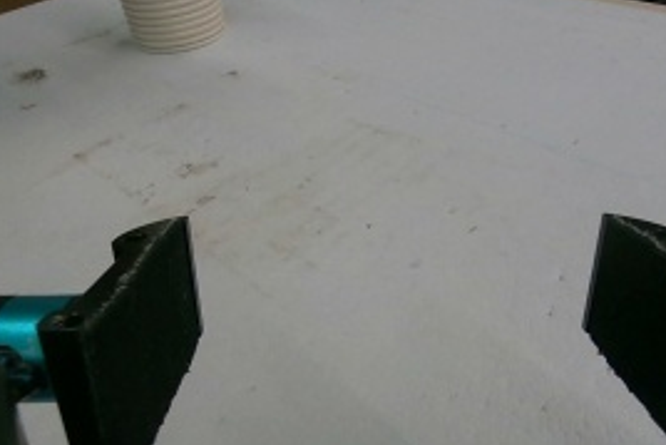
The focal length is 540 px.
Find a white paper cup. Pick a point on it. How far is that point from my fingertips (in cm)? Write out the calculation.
Where the fingertips would meet: pixel (392, 309), depth ≈ 11.2 cm
White paper cup: pixel (172, 8), depth ≈ 38.2 cm
Ahead = object depth - fingertip depth = 38.2 - 11.2 = 27.0 cm
Right of the fingertips ≈ -13.5 cm
Down from the fingertips ≈ -19.8 cm
Distance = sqrt(ahead^2 + right^2 + down^2) = sqrt(27.0^2 + (-13.5)^2 + (-19.8)^2) = 36.1 cm
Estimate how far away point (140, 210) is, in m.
0.260
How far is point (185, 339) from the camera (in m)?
0.104
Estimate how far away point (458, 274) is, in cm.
21.1
